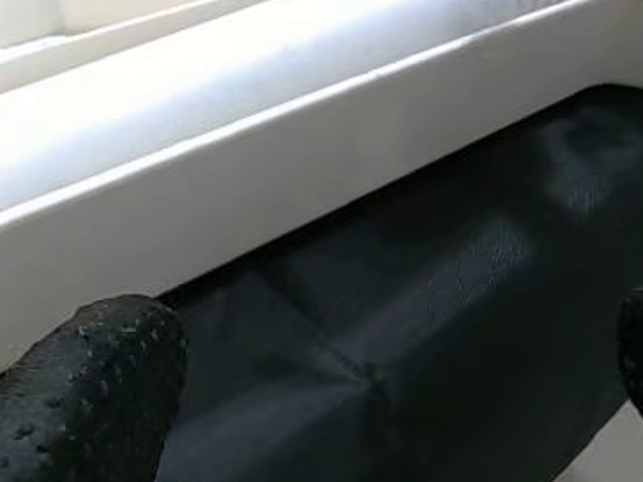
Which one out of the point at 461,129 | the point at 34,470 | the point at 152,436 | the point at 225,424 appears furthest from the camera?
the point at 461,129

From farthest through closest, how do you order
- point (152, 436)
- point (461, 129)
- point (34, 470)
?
point (461, 129), point (152, 436), point (34, 470)

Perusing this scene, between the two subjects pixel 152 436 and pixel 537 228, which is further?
pixel 537 228

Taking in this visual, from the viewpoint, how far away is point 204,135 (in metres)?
0.13

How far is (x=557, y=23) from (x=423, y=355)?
3.65 inches

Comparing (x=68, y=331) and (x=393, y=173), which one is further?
(x=393, y=173)

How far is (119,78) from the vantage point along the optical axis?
0.14m

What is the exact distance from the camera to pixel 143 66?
14.1 centimetres

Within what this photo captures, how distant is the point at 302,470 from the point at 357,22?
9.4 cm

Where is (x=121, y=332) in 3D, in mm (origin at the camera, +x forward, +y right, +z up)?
(83, -23, -11)

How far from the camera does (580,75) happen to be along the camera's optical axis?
0.668 ft

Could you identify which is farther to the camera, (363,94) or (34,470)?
(363,94)

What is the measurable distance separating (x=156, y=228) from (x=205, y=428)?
0.04m

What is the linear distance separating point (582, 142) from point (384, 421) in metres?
0.10

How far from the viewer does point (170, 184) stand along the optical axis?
13.0cm

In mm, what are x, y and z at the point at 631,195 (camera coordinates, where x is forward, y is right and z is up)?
(187, 82, 12)

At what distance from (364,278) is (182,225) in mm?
42

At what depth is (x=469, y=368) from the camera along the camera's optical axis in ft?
0.51

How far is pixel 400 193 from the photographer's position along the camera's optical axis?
17.8 cm

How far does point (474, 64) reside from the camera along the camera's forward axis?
0.17 meters

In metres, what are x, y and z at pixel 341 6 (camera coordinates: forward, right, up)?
(0.159, 0.005, 0.051)

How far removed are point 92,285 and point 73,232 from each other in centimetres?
1.1

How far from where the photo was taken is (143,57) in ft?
0.47
